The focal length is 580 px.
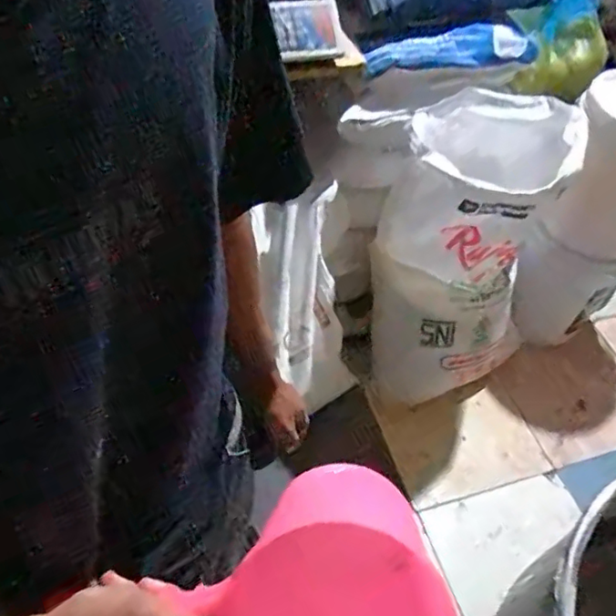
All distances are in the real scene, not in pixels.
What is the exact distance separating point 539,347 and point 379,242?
1.954ft

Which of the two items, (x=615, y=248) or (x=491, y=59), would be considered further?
(x=615, y=248)

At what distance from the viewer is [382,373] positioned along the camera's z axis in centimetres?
174.4

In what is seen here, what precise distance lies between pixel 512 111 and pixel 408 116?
0.265m

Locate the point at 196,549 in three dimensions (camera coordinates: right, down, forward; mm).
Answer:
(-91, 197, 475)

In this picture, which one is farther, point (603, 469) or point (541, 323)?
point (541, 323)

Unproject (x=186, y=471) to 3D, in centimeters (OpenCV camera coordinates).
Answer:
(-10.3, 13.9, 49.5)

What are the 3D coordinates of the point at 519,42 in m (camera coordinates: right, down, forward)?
(0.486, -0.609, 1.337)

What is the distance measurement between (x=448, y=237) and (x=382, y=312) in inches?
17.02

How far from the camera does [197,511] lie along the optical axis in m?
0.490

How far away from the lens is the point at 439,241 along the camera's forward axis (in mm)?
1289

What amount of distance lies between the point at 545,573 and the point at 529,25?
1.276m

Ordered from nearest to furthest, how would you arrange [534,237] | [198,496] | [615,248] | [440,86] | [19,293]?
[19,293]
[198,496]
[440,86]
[615,248]
[534,237]

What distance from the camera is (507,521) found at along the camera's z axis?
1.538m

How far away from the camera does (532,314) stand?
5.698 feet

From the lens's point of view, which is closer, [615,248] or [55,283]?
[55,283]

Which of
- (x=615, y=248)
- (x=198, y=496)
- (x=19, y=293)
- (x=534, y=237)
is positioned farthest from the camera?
(x=534, y=237)

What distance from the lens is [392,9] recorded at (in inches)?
46.55

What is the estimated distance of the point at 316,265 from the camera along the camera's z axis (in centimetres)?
136.7

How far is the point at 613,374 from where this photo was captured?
1.765 meters

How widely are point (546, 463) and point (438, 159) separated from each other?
35.87 inches

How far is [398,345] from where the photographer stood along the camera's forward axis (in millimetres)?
1640

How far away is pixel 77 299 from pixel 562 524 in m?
1.462
